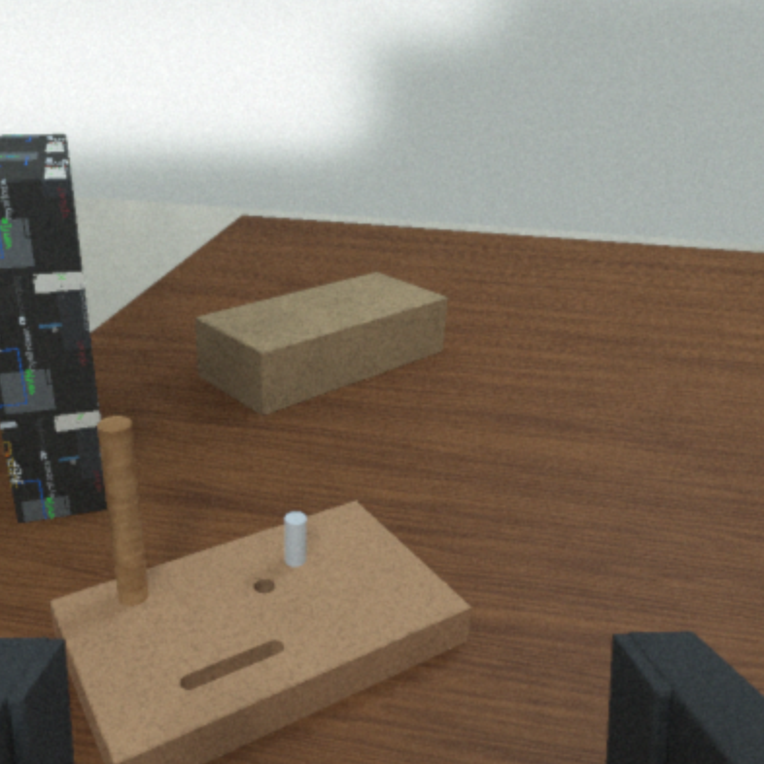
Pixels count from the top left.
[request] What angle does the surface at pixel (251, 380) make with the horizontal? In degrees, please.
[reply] 90°
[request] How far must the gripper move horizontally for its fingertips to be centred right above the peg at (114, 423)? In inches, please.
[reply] 5.4 inches
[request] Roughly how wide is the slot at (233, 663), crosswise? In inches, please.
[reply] 0.2 inches
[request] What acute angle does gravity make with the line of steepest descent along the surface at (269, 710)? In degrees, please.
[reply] 0°
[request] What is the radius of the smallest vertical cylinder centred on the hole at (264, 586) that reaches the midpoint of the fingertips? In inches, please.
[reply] 5.1 inches
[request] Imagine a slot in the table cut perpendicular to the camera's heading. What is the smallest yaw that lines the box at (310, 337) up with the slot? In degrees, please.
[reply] 44°
